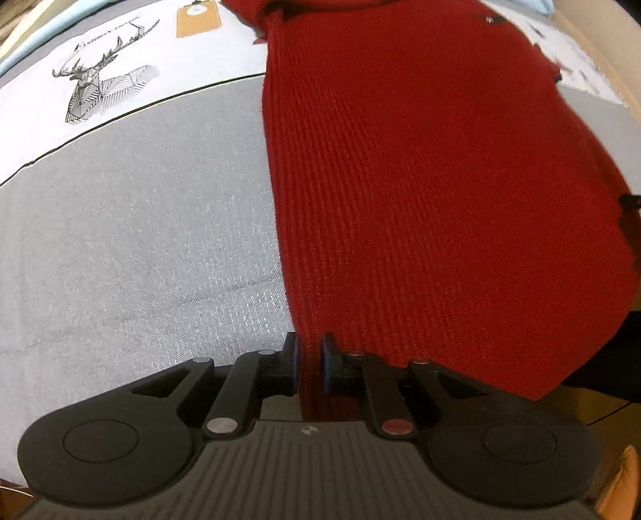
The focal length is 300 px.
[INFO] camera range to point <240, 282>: 18.8 centimeters.
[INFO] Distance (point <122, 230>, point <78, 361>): 10.4 centimeters.
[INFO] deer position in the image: <100, 86>
